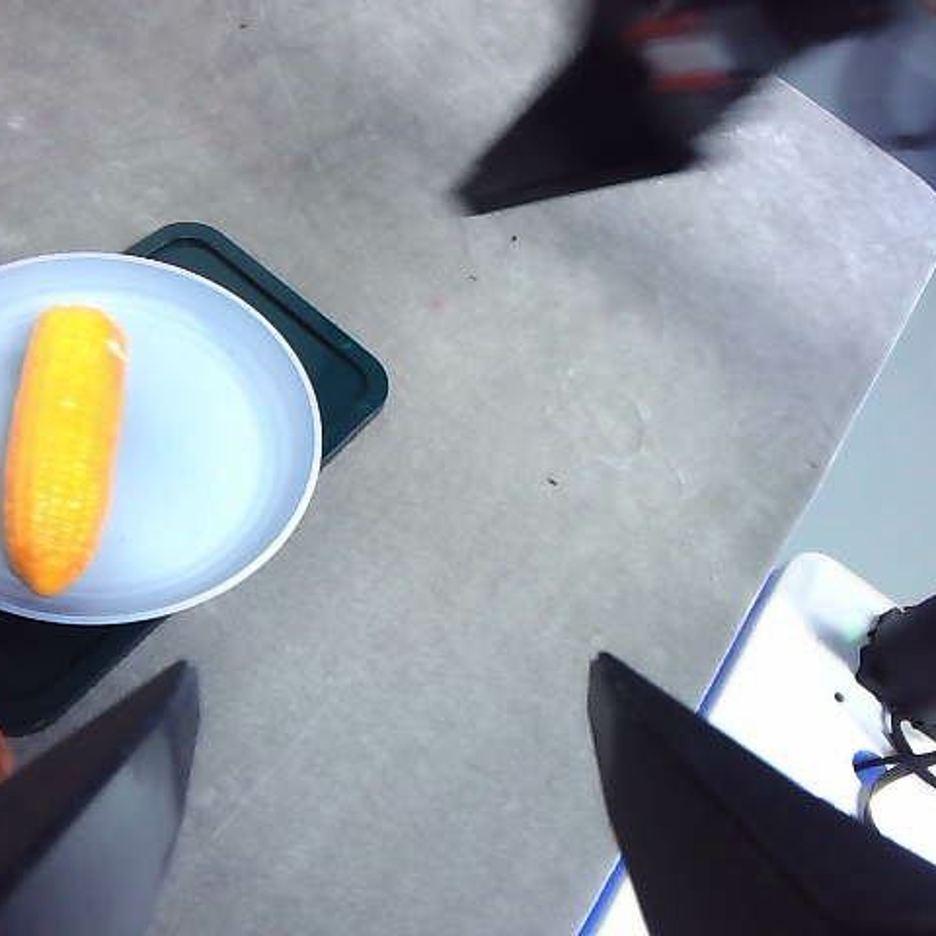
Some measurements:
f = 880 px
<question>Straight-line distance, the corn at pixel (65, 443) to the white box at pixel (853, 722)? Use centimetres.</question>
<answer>42.2 centimeters.</answer>
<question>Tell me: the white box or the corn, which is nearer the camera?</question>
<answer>The corn.</answer>
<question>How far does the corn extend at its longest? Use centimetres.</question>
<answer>13.9 centimeters.</answer>
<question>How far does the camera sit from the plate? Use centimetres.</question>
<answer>45.3 centimeters.</answer>
